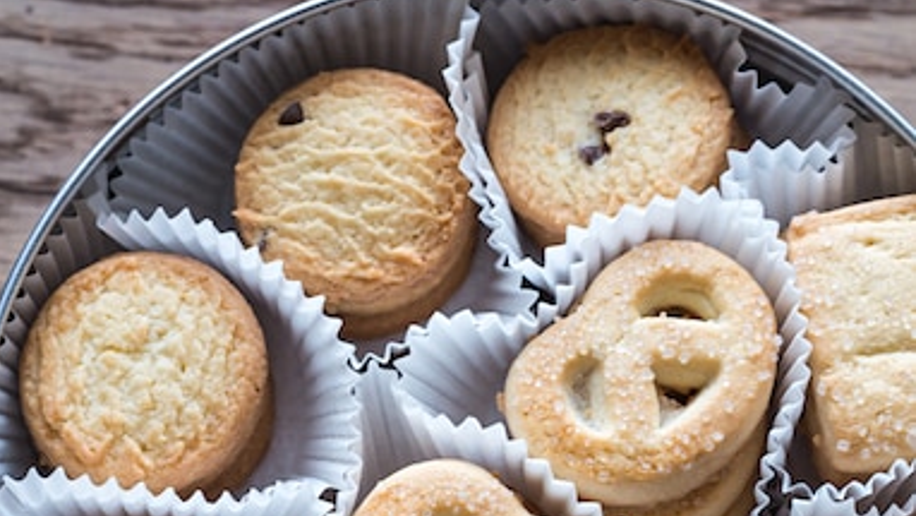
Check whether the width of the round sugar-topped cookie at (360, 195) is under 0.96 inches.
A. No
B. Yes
A
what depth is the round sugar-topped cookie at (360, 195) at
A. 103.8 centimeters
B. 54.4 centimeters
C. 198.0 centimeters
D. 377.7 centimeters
B
